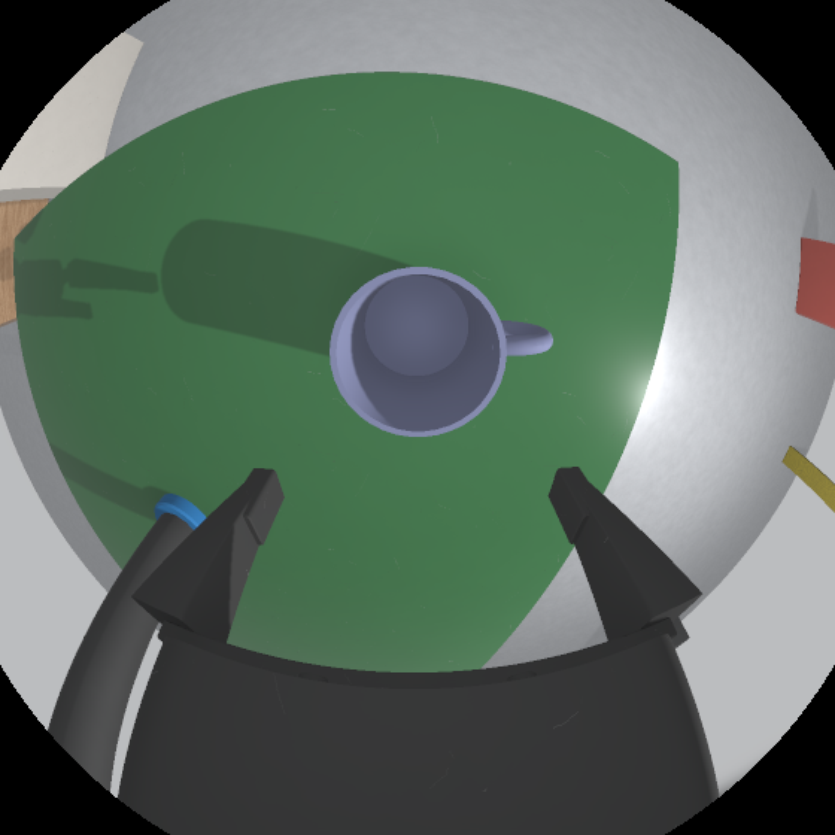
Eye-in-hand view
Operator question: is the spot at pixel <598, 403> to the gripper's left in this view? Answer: no
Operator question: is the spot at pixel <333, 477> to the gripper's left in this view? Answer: yes
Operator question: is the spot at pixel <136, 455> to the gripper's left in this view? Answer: yes
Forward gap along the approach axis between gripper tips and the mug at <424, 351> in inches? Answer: 5.0 inches
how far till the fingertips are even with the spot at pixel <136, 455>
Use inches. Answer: 4.9 inches
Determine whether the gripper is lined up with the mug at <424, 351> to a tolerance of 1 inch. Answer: yes
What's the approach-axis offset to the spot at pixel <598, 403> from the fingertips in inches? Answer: 5.1 inches
